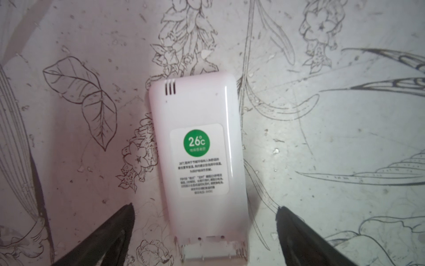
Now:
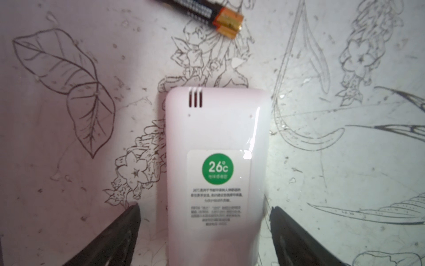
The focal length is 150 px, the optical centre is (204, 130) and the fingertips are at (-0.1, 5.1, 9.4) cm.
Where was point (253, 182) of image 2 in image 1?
[229, 151]
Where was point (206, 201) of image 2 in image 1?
[191, 171]
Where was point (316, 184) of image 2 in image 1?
[301, 152]
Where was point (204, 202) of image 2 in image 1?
[190, 172]
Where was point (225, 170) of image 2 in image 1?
[203, 143]
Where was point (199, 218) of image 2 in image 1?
[188, 188]
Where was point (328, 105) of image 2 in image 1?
[297, 75]
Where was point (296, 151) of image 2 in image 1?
[275, 123]
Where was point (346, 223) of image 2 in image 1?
[342, 188]
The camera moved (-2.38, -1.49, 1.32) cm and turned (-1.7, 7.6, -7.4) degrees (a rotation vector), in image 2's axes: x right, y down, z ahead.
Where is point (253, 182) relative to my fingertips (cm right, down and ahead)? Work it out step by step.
Match in image 1: (229, 151)
Lens distortion: small
Without the rotation = (229, 151) rotated by (1.7, -7.6, 7.4) degrees = (206, 148)
Parallax in x = 206 - 253 = -47 px
Pixels from centre = 206 - 204 = 2 px
Depth = (focal length × move right - pixels from centre × move ahead) / parallax = (150 × (-2.38) - 2 × 1.32) / (-47) = (-357 - 2.64) / (-47) = -359.64 / (-47) = 7.7 cm
Right of the camera ≈ 2.5 cm
Down from the camera ≈ 2.5 cm
Offset = (right, down, depth) - fingertips = (2.5, 2.5, 7.7) - (-0.1, 5.1, 9.4) = (2.6, -2.6, -1.7) cm
Between the fingers? no
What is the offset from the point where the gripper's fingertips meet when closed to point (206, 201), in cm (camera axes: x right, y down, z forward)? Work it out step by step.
Match in image 1: (191, 171)
Lens distortion: small
Without the rotation = (191, 171) rotated by (1.7, -7.6, 7.4) degrees = (166, 164)
Parallax in x = 166 - 206 = -40 px
Pixels from centre = 166 - 204 = -38 px
Depth = (focal length × move right - pixels from centre × move ahead) / parallax = (150 × (-2.38) - (-38) × 1.32) / (-40) = (-357 - (-50.16)) / (-40) = -306.84 / (-40) = 7.7 cm
Right of the camera ≈ 0.1 cm
Down from the camera ≈ 3.4 cm
Offset = (right, down, depth) - fingertips = (0.1, 3.4, 7.7) - (-0.1, 5.1, 9.4) = (0.2, -1.7, -1.7) cm
Between the fingers? no
